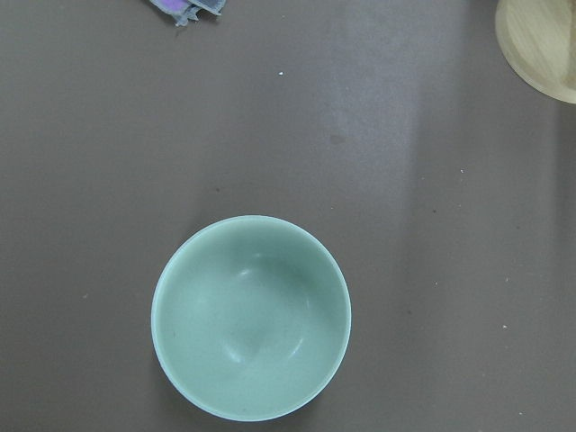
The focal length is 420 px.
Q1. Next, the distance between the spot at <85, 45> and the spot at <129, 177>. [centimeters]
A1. About 14.0 centimeters.

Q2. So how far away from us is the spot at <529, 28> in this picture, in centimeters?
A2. About 37.4 centimeters.

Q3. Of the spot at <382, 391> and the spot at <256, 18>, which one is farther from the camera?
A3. The spot at <256, 18>.

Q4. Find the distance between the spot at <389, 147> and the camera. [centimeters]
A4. About 36.3 centimeters.

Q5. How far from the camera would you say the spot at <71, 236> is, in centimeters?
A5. About 35.0 centimeters.

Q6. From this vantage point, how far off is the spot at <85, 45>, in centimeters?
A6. About 38.9 centimeters.

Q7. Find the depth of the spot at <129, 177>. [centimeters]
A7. About 36.0 centimeters.

